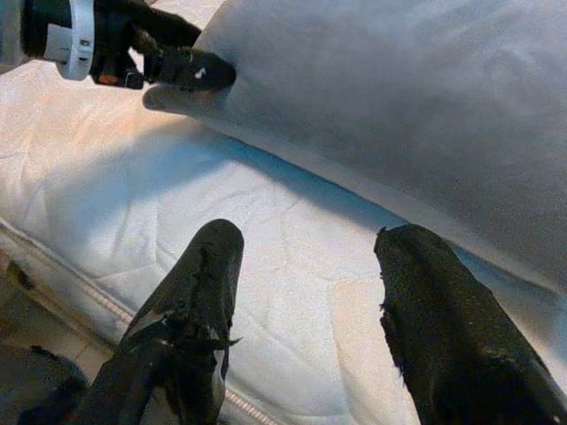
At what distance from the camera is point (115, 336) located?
1.054 feet

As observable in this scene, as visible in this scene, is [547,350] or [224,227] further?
[547,350]

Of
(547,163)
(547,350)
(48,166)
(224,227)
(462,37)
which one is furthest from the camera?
(48,166)

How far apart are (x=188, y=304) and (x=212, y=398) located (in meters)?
0.020

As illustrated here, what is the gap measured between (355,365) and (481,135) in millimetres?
160

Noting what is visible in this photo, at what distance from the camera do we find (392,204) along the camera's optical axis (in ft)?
0.794

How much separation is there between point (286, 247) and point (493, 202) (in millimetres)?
142

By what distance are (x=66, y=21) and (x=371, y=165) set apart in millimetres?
198

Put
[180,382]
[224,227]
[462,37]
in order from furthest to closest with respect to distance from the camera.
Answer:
[462,37]
[224,227]
[180,382]

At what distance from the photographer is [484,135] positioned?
7.27 inches

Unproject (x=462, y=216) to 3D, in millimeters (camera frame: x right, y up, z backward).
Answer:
(103, -4, -208)

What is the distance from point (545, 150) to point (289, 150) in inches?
6.14

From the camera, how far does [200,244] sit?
8.3 centimetres

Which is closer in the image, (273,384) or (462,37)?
(462,37)

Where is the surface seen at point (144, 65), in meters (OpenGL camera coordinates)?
(-0.089, 0.092, -0.228)

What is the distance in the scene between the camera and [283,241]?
0.910 feet

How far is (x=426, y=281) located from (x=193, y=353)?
47 mm

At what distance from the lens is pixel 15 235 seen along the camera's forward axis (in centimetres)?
32.2

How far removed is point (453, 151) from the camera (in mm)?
194

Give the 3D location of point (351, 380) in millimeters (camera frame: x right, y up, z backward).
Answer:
(44, -111, -234)

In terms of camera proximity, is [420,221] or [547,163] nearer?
[547,163]

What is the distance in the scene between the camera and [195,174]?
1.025 ft

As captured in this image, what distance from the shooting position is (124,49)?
0.752 feet
